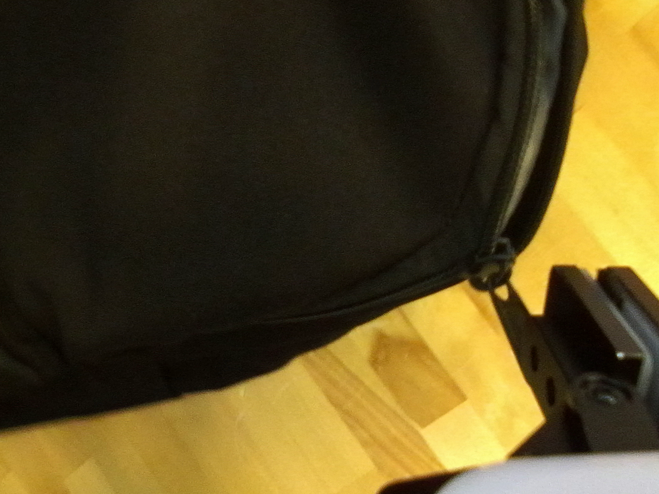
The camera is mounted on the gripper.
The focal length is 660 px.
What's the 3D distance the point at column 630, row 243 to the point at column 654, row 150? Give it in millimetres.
38 mm
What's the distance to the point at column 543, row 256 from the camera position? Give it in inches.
10.9 in
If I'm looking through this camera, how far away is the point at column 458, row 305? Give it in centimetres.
28.7 cm
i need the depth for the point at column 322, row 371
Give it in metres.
0.312 m
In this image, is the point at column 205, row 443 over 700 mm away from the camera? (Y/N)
N
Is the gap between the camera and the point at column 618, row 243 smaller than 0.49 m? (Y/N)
Y
